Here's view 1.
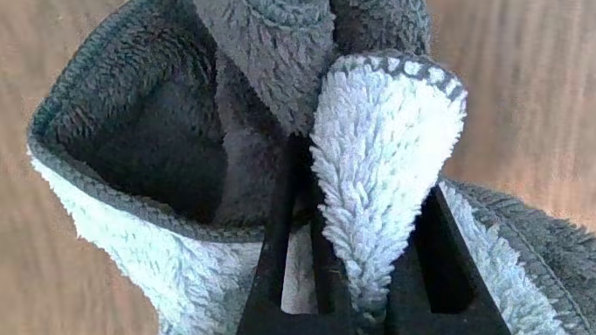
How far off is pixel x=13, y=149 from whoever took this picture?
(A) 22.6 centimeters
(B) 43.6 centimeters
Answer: A
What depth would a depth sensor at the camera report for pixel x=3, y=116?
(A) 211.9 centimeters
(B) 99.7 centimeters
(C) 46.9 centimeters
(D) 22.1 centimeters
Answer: D
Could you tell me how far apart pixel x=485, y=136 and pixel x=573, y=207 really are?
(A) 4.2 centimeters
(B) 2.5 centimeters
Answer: A
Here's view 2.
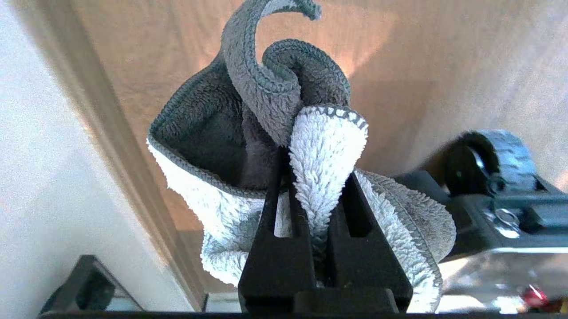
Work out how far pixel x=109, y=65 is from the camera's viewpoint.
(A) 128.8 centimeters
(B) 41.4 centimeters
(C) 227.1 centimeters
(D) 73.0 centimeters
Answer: B
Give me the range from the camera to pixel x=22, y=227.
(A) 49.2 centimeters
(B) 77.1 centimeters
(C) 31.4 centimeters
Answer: C
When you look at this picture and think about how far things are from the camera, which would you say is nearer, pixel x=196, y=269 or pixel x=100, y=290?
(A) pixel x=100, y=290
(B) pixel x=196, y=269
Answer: A
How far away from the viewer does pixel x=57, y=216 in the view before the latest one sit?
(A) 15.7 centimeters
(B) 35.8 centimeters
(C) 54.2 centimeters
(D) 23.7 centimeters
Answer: D
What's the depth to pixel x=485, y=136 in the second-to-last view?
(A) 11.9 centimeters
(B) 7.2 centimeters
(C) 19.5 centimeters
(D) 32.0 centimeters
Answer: C
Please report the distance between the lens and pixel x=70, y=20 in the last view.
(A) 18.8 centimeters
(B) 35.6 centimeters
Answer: B
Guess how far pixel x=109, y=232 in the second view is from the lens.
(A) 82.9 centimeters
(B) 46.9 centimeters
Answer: B
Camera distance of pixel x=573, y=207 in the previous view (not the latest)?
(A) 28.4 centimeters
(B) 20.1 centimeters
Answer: B
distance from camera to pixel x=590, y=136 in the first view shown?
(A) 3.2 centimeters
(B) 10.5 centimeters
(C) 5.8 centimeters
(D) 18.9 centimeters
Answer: D
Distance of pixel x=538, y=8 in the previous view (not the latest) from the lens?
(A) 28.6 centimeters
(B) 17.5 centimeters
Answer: B
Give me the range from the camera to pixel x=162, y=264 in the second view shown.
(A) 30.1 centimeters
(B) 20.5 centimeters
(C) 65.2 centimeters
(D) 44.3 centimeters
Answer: C
